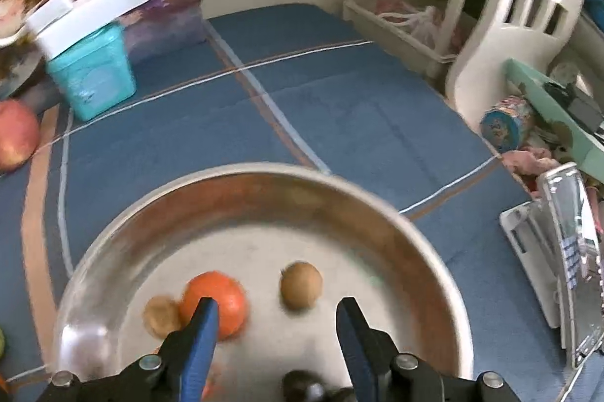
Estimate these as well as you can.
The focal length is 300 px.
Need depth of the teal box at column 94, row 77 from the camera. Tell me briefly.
Roughly 231 mm.
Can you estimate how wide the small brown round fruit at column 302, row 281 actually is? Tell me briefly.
Roughly 24 mm.
